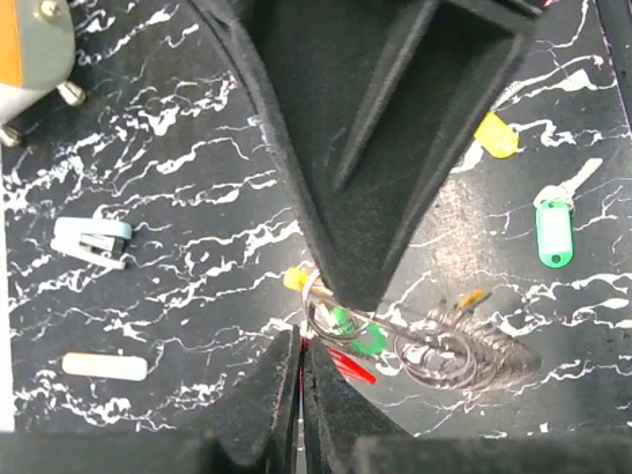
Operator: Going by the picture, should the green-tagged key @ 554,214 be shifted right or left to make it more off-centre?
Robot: right
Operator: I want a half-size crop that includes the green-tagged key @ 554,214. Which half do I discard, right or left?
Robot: left
